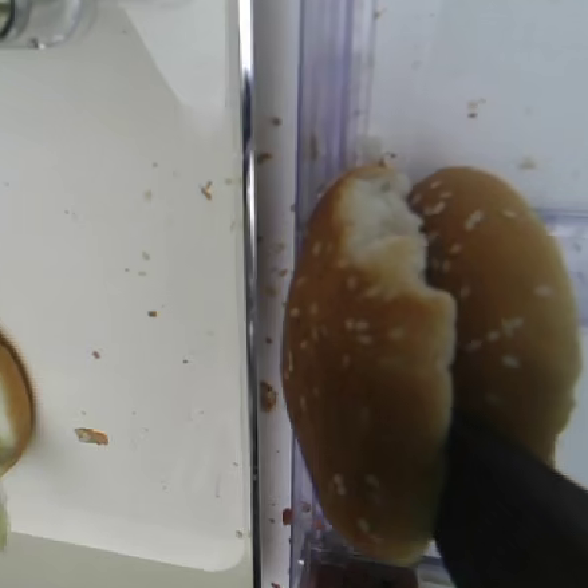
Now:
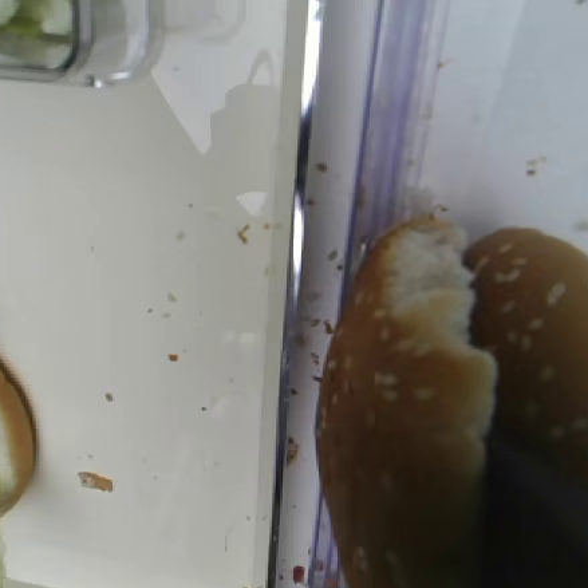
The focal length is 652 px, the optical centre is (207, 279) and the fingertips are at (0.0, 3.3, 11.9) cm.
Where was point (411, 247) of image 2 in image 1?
[361, 195]
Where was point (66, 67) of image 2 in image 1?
[5, 31]
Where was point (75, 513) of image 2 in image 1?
[74, 468]
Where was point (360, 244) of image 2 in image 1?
[317, 194]
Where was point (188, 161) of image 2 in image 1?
[145, 121]
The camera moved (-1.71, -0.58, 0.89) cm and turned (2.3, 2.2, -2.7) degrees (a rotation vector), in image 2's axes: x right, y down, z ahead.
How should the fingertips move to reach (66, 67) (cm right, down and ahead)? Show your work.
Match in image 1: (5, 31)
Lens distortion: small
Without the rotation = (5, 31) rotated by (-2.3, -2.2, 2.7) degrees = (-8, 48)
Shift in x = -8 − 66 = -74 px
Pixels from centre = -8 − 207 = -215 px
Depth = (focal length × move right − pixels from centre × move ahead) / shift = (652 × (-1.71) − (-215) × 0.89) / (-74) = (-1114.92 − (-191.35)) / (-74) = -923.57 / (-74) = 12.5 cm
Right of the camera = (x − centre x) × depth / focal length = (66 − 207) × 12.5 / 652 = -2.7 cm
Down from the camera = (y − centre y) × depth / focal length = (67 − 279) × 12.5 / 652 = -4.1 cm
From the fingertips = (right, down, depth) − fingertips = (-2.7, -4.1, 12.5) − (0.0, 3.3, 11.9) = (-2.7, -7.4, 0.6) cm
Between the fingers? no
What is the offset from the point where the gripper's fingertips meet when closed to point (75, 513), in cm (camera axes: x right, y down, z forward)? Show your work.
Match in image 1: (74, 468)
Lens distortion: small
Without the rotation = (74, 468) rotated by (-2.3, -2.2, 2.7) degrees = (36, 491)
Shift in x = 36 − 75 = -39 px
Pixels from centre = 36 − 207 = -171 px
Depth = (focal length × move right − pixels from centre × move ahead) / shift = (652 × (-1.71) − (-171) × 0.89) / (-39) = (-1114.92 − (-152.19)) / (-39) = -962.73 / (-39) = 24.7 cm
Right of the camera = (x − centre x) × depth / focal length = (75 − 207) × 24.7 / 652 = -5.0 cm
Down from the camera = (y − centre y) × depth / focal length = (513 − 279) × 24.7 / 652 = 8.9 cm
From the fingertips = (right, down, depth) − fingertips = (-5.0, 8.9, 24.7) − (0.0, 3.3, 11.9) = (-5.0, 5.6, 12.8) cm
Between the fingers? no
